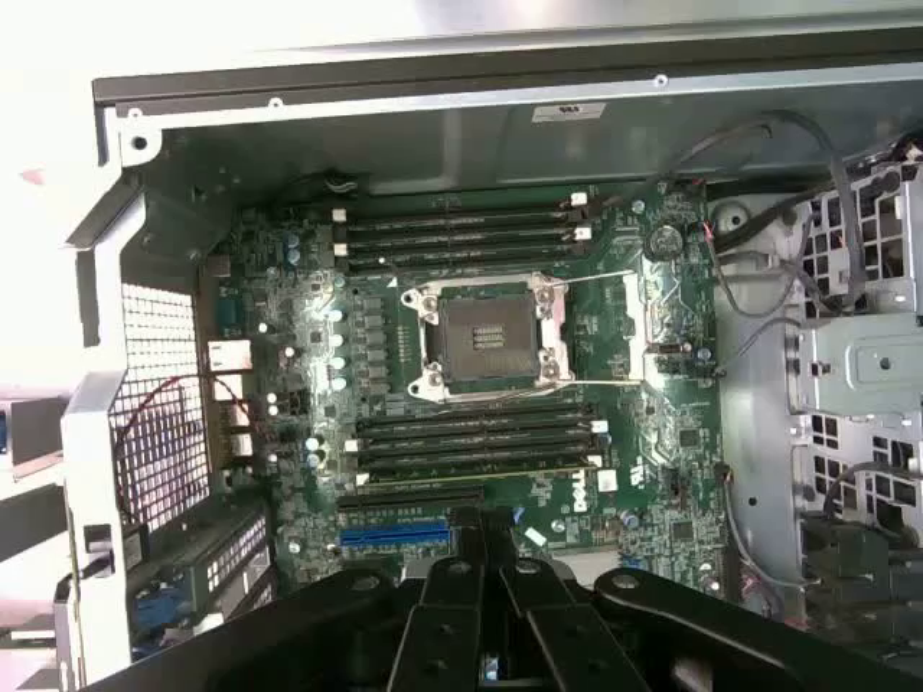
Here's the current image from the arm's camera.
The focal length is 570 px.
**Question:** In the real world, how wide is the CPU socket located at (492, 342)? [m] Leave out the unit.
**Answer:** 0.09

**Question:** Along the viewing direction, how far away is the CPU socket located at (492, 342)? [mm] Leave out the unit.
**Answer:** 353

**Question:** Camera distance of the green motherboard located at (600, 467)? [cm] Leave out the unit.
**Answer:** 36

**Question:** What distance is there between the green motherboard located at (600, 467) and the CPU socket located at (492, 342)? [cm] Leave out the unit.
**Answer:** 10

